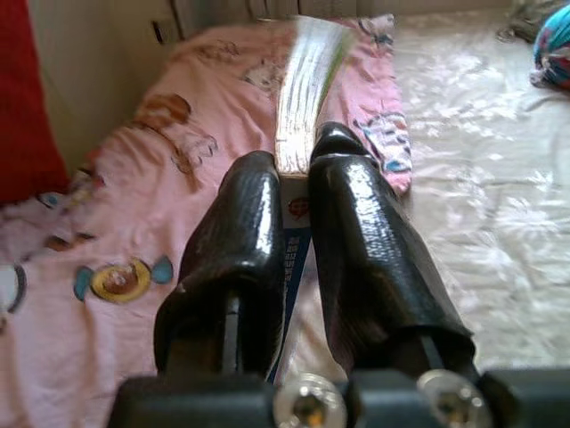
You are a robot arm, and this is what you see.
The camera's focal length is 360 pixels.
The distance from the camera to point column 438, row 47 is 1028 mm.
The distance between the lens and point column 231, row 78 is 965 mm.
The distance between the lens and point column 305, row 73 is 100 mm.
Looking through the camera, point column 20, row 201 is about 709 mm away.
The camera is separated from point column 446, row 212 by 599 mm.
The camera's distance to point column 189, row 80 comes out to 977 mm.
